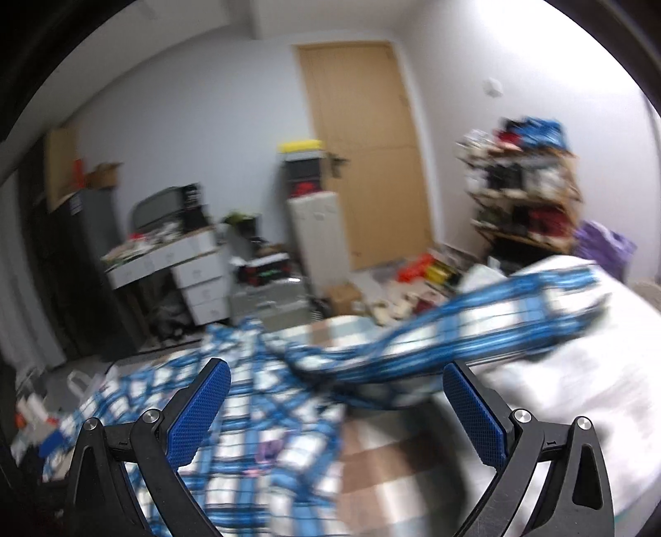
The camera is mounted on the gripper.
estimated 3D distance, the surface at x=171, y=141 to the surface at x=221, y=447: 7.0 ft
depth reading for the surface at x=171, y=141: 4.8 ft
sensor-to-surface at x=221, y=447 distance: 1.1 ft
distance camera to the surface at x=330, y=74: 5.0 ft
the surface at x=191, y=431 vs the surface at x=414, y=115 closest: The surface at x=191, y=431
the surface at x=341, y=275 depth value: 5.2 ft
